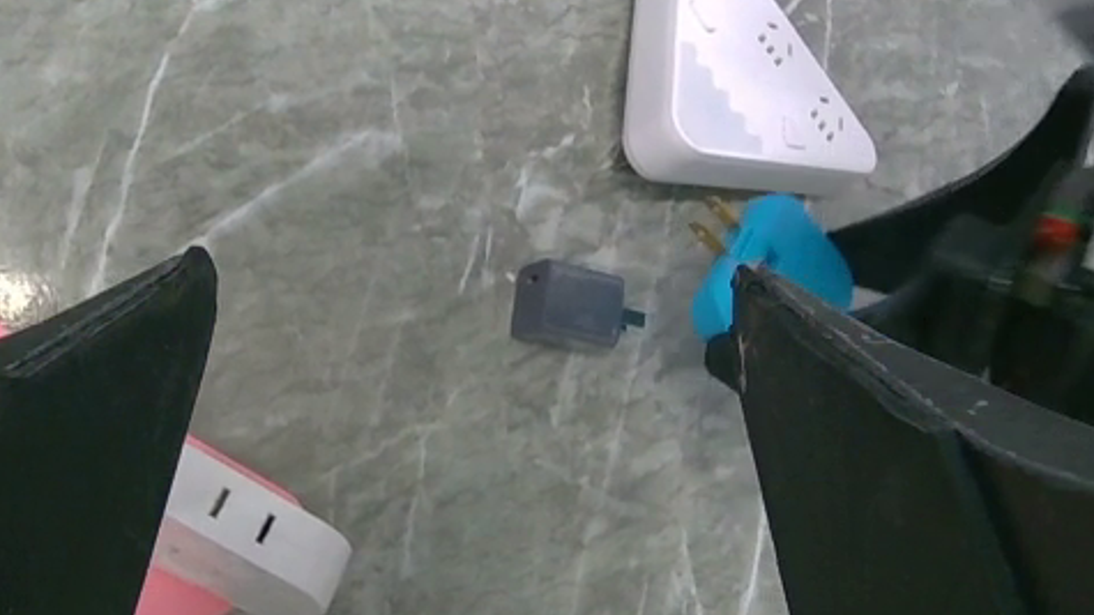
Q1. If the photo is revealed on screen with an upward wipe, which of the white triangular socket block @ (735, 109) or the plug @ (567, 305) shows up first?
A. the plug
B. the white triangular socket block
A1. A

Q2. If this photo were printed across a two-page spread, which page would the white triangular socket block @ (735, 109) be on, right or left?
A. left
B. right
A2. B

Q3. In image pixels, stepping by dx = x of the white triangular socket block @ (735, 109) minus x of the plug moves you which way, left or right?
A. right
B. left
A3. A

